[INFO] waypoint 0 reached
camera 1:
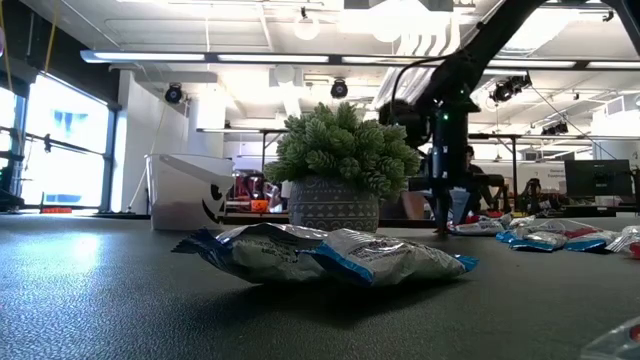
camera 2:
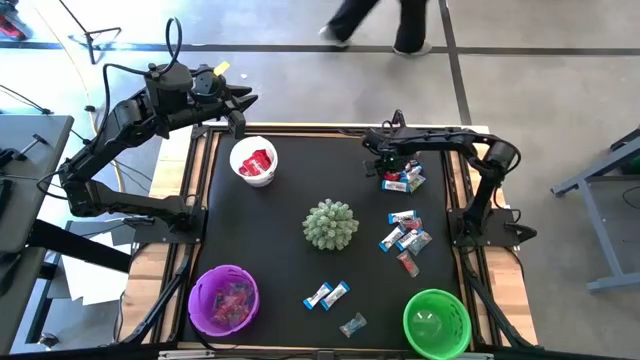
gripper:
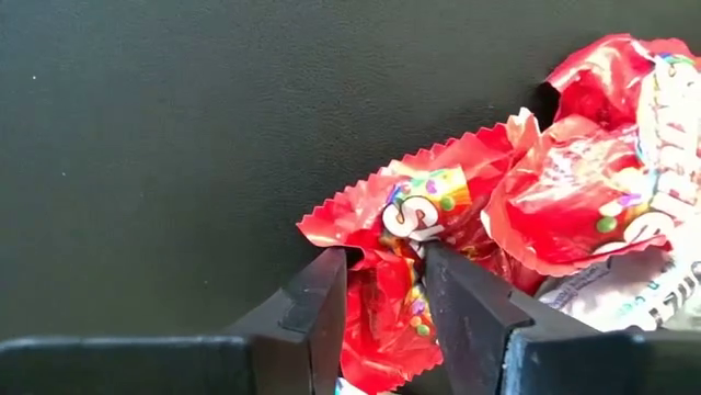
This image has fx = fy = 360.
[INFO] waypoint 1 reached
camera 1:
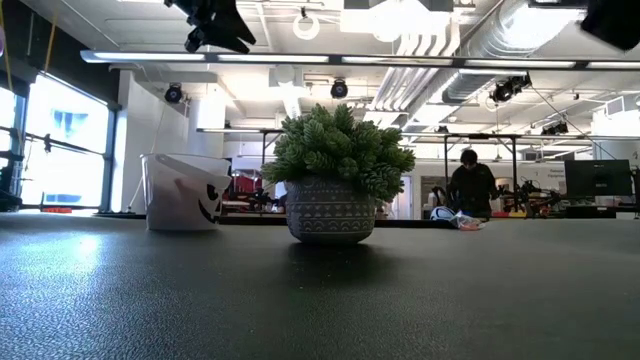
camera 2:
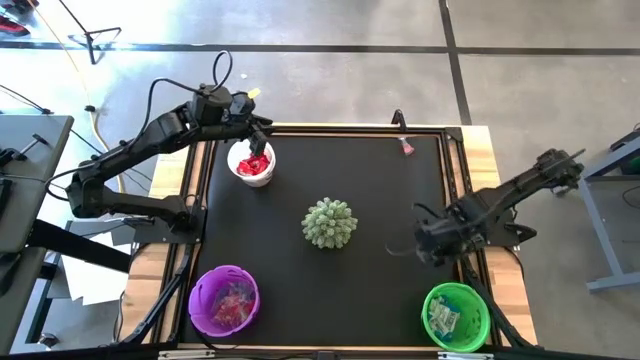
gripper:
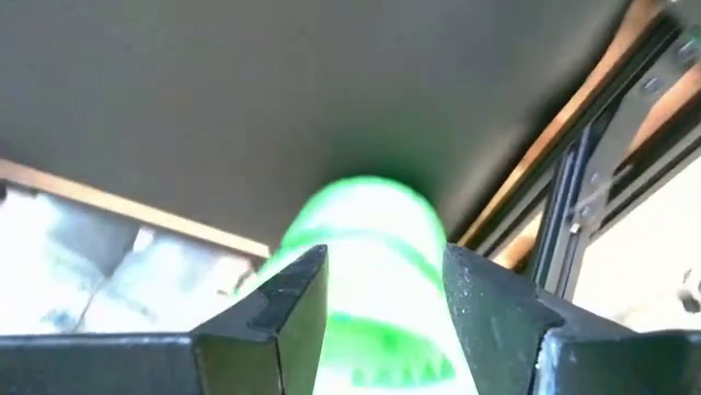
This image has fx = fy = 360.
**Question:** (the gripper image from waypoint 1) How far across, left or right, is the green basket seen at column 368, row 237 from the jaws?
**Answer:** 0.004 metres left

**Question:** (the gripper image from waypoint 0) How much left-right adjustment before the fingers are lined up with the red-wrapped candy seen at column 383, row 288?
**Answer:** 0.003 metres left

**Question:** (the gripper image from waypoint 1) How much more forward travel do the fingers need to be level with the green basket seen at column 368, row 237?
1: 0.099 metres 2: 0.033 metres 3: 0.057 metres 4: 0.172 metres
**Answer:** 1

